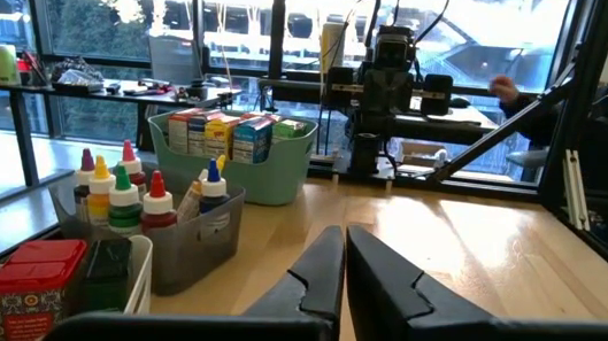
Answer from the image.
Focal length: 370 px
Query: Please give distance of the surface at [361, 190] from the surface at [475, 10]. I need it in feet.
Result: 8.9
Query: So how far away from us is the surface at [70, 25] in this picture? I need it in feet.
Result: 10.9
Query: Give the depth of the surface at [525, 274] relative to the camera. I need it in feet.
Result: 1.5
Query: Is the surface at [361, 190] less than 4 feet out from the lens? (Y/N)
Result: Y
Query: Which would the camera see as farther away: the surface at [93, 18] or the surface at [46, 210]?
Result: surface at [93, 18]
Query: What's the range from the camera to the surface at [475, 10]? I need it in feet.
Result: 9.3
